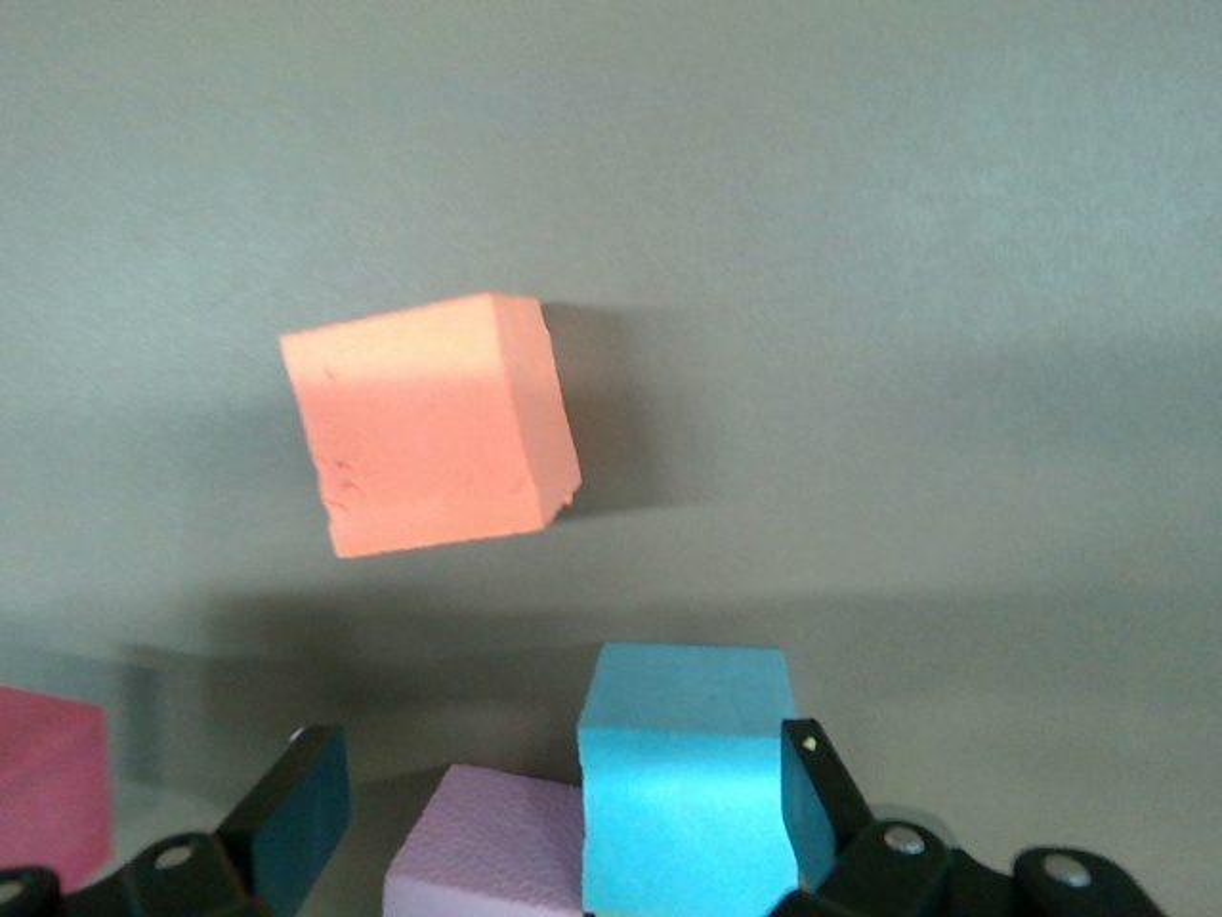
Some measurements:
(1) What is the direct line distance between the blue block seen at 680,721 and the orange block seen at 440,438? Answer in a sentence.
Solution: The Euclidean distance from the blue block seen at 680,721 to the orange block seen at 440,438 measures 9.6 centimetres.
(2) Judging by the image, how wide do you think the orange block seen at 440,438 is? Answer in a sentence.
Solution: The estimated width of the orange block seen at 440,438 is 7.3 centimetres.
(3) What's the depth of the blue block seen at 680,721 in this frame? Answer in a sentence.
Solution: As far as I can tell, the blue block seen at 680,721 is 19.2 centimetres from the camera.
